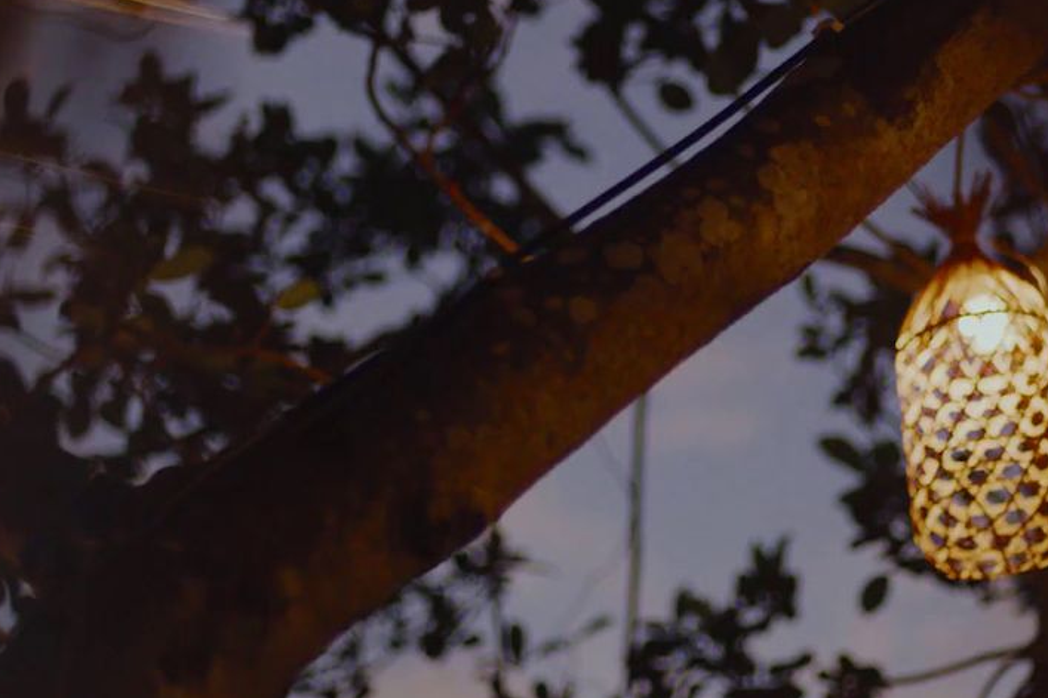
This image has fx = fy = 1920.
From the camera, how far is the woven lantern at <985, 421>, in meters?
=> I'd estimate 1.993 meters.
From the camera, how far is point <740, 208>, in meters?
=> I'd estimate 1.567 meters.
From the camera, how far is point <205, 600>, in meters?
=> I'd estimate 1.309 meters.
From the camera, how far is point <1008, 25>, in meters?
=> I'd estimate 1.698 meters.
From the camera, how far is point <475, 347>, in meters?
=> I'd estimate 1.466 meters.
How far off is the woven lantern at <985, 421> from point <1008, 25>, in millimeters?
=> ~478 millimeters
